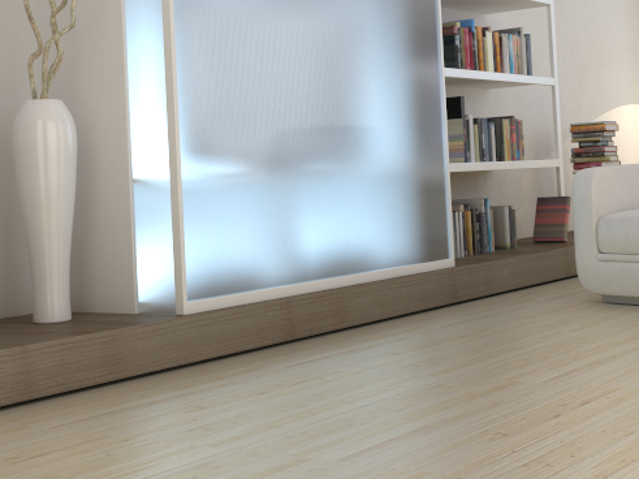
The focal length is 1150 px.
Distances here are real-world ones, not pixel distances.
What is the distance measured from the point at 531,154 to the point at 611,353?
376cm

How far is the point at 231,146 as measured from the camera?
400 cm

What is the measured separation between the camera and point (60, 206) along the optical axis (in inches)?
150

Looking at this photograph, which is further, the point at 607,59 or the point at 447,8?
the point at 607,59

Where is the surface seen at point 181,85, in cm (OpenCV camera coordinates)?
(-45, -51, 382)

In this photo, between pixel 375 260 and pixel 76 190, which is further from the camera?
pixel 375 260

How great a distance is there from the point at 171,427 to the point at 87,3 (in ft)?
5.79

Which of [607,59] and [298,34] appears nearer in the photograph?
[298,34]

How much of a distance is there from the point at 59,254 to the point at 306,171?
98 centimetres

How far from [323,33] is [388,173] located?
0.67 metres

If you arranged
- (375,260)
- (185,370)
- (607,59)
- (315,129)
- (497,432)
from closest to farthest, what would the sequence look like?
(497,432) < (185,370) < (315,129) < (375,260) < (607,59)

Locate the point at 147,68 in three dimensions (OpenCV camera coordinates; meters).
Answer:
(-0.57, -0.57, 3.87)

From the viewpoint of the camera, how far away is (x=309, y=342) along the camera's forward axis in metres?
4.19

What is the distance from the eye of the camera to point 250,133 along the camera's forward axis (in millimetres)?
4081

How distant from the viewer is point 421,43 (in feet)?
16.2

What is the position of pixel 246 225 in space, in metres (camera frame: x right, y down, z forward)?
(-0.25, -0.05, 4.07)

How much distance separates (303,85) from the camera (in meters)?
4.32

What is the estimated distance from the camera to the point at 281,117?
4.21 meters

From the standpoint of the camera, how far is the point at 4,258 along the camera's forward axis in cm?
411

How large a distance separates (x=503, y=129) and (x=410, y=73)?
1.35 m

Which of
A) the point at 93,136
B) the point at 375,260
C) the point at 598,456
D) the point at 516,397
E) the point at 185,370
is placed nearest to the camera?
the point at 598,456

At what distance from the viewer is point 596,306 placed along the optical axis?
185 inches

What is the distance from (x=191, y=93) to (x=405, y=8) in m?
1.36
